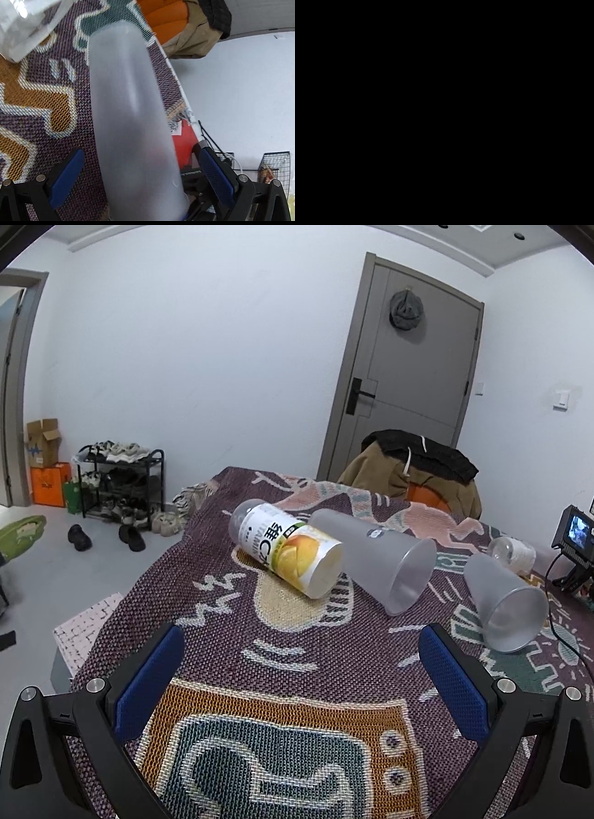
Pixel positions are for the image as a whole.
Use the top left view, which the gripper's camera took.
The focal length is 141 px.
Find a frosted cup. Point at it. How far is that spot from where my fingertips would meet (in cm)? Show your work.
Where the fingertips would meet: at (142, 147), depth ≈ 12.9 cm
Frosted cup: at (132, 115), depth ≈ 10.7 cm
Forward = object depth - fingertip depth = 10.7 - 12.9 = -2.2 cm
Right of the fingertips ≈ -0.8 cm
Down from the fingertips ≈ -3.1 cm
Straight-line distance = sqrt(forward^2 + right^2 + down^2) = sqrt((-2.2)^2 + (-0.8)^2 + (-3.1)^2) = 3.9 cm
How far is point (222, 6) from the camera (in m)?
0.451
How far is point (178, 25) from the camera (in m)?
0.564
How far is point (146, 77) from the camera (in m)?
0.121
